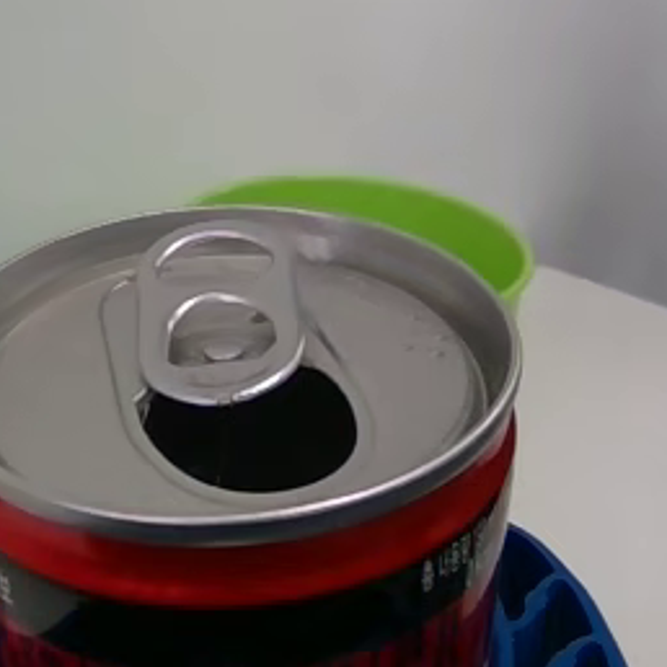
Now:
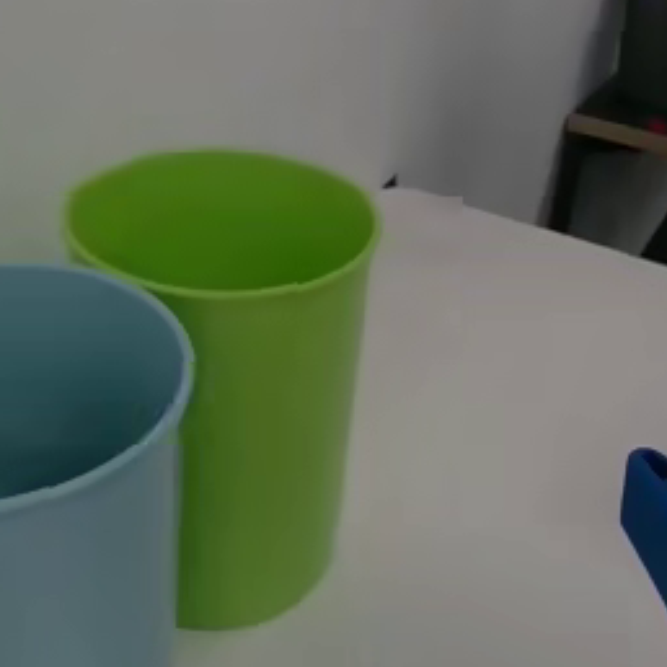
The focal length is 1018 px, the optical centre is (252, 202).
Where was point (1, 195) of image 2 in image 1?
[109, 223]
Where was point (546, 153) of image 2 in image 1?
out of view
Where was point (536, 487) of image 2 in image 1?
out of view
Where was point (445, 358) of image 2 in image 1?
[586, 447]
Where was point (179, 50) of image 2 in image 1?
[307, 88]
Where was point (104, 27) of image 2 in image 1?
[230, 53]
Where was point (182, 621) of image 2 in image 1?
out of view
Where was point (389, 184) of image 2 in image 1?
hidden
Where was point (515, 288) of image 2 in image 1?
[664, 378]
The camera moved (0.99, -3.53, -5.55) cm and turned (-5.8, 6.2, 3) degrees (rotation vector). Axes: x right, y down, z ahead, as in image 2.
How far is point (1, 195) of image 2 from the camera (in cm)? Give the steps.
Same point in image 1: (109, 223)
Lens distortion: small
With the camera's turn undone = (109, 223) rotated by (5.8, -6.2, -3) degrees = (-8, 130)
Parallax in y = 130 - 195 = -65 px
Pixels from centre = 130 - 202 = -72 px
Depth = (focal length * move down - pixels from centre * move ahead) / parallax = (1018 * (-3.53) - (-72) * (-5.55)) / (-65) = (-3593.54 - 399.6) / (-65) = -3993.14 / (-65) = 61.4 cm
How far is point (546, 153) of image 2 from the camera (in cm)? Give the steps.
Same point in image 1: out of view, so can't triangulate
Estimated depth ≈ 154.7 cm
